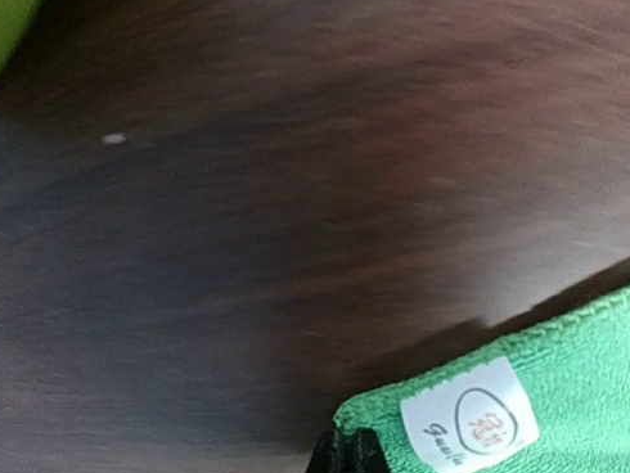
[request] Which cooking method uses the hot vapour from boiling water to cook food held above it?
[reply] Steaming
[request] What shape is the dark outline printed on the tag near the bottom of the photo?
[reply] The outline is a rounded, egg-like oval.
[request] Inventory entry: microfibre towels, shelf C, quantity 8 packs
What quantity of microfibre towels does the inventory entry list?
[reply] The entry lists 8 packs.
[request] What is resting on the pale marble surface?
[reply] The surface is dark brown and wood-like, not pale marble
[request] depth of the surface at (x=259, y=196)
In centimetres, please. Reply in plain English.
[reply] In this image, the depth of the surface at (x=259, y=196) is roughly 8.5 centimeters.
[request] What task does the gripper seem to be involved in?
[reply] Handling or folding a green cloth
